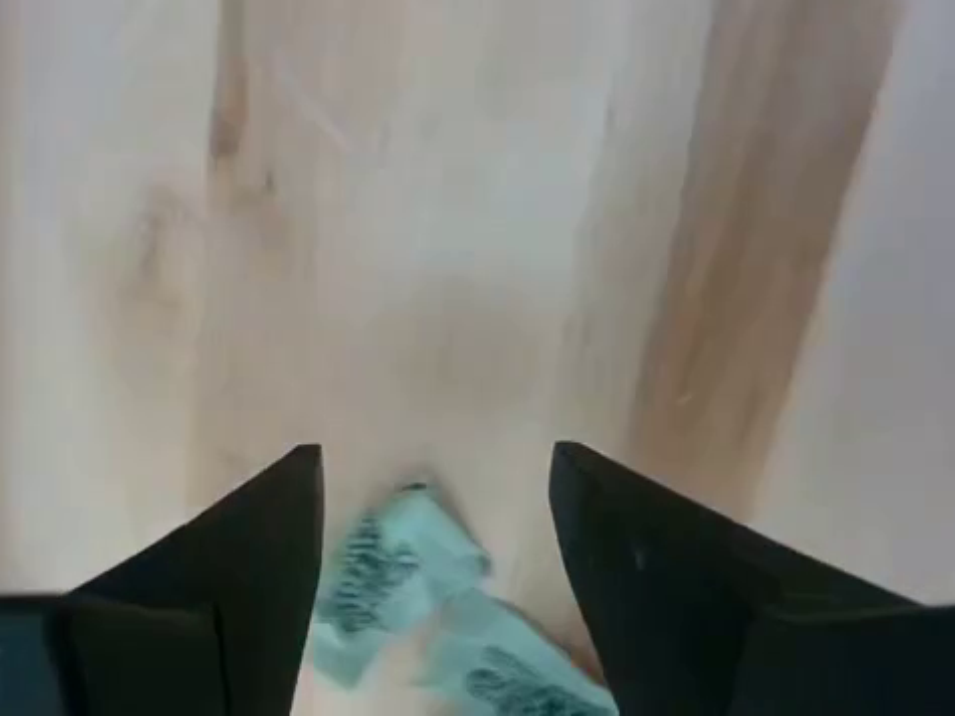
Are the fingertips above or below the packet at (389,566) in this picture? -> Above
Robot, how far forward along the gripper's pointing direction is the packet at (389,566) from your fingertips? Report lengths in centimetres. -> Roughly 3.0 centimetres
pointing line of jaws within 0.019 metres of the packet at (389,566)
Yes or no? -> No
